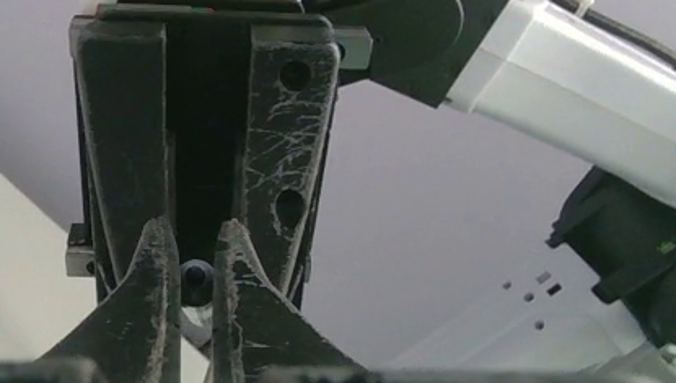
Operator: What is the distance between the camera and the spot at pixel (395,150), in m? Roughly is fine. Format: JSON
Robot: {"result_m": 0.74}
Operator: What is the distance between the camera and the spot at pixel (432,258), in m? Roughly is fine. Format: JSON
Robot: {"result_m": 0.78}
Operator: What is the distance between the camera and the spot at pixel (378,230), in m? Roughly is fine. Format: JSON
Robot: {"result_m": 0.76}
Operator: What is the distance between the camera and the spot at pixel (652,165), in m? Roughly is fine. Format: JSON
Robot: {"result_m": 0.37}
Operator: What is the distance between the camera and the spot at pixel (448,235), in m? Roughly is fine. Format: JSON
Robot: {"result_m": 0.77}
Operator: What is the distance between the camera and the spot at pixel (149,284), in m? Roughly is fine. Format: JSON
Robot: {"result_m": 0.10}
